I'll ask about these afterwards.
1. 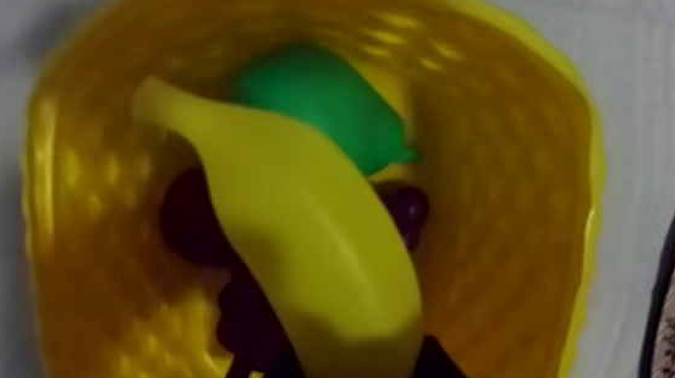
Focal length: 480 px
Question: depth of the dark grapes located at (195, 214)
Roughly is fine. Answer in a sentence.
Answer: Seen from the camera, the dark grapes located at (195, 214) lie at a depth of 187 mm.

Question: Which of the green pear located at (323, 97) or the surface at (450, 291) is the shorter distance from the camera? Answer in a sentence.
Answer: Weighing the green pear located at (323, 97) against the surface at (450, 291) for camera distance, the nearer is the green pear located at (323, 97).

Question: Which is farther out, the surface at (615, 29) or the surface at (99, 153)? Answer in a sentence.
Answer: As for the surface at (615, 29) and the surface at (99, 153), the farther away is the surface at (615, 29).

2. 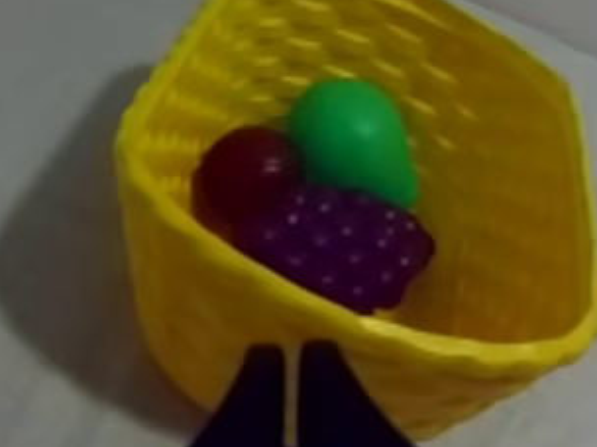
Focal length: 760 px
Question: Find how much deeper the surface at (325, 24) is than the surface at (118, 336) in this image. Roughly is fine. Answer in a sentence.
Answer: Behind the surface at (118, 336), at a greater camera distance, sits the surface at (325, 24), by 69 mm.

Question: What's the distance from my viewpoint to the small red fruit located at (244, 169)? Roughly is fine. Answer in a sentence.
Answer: Relative to the camera, the small red fruit located at (244, 169) sits at a depth of 335 mm.

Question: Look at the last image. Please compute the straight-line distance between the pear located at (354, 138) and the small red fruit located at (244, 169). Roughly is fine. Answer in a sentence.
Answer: The estimated distance from the small red fruit located at (244, 169) to the pear located at (354, 138) is 55 mm.

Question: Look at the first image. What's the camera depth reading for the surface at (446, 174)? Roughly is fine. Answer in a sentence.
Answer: The z-distance from the camera to the surface at (446, 174) is 207 mm.

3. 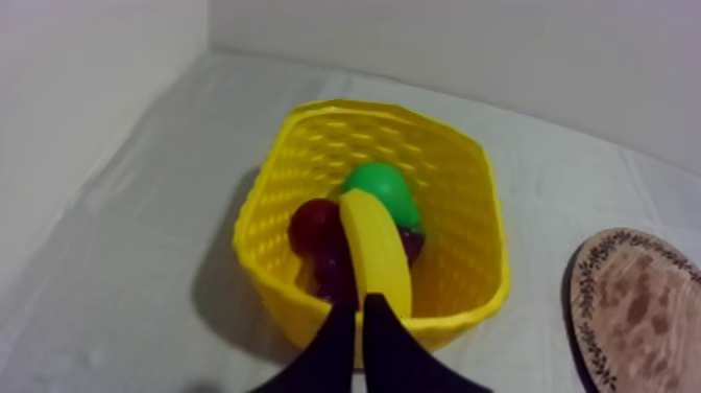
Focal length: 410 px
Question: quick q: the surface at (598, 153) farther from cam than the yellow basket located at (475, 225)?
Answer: Yes

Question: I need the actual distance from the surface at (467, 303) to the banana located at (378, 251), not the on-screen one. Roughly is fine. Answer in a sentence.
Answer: The real-world distance between the surface at (467, 303) and the banana located at (378, 251) is approximately 77 mm.

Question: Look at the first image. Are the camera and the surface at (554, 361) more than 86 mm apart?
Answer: Yes

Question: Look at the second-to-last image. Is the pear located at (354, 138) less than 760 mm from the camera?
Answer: Yes

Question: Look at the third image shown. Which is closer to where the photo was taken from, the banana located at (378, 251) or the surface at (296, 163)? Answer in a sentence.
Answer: Of the banana located at (378, 251) and the surface at (296, 163), the camera is closer to the banana located at (378, 251).

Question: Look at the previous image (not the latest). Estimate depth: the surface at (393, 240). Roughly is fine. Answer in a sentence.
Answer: The picture puts the surface at (393, 240) at a depth of 317 mm.

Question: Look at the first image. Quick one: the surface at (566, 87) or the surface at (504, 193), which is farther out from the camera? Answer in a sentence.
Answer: Checking the surface at (504, 193) against the surface at (566, 87), the farther from the camera turns out to be the surface at (504, 193).

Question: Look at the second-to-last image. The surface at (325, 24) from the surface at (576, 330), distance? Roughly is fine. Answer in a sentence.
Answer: Taking depth into account, the surface at (325, 24) and the surface at (576, 330) are 214 mm apart.

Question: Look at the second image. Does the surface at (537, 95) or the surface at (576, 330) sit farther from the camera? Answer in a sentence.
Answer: Of the surface at (537, 95) and the surface at (576, 330), the one farther from the camera is the surface at (537, 95).

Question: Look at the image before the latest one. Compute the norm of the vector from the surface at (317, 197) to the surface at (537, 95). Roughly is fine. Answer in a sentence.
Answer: The distance of the surface at (317, 197) from the surface at (537, 95) is about 123 mm.

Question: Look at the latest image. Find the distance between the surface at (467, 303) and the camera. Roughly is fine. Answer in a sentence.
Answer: Along the camera's viewing axis, the surface at (467, 303) is 277 mm out.

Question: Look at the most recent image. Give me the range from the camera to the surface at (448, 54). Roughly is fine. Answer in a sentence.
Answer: Relative to the camera, the surface at (448, 54) sits at a depth of 560 mm.

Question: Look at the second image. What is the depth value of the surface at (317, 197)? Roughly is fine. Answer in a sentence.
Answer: From the lens, the surface at (317, 197) is about 320 mm away.

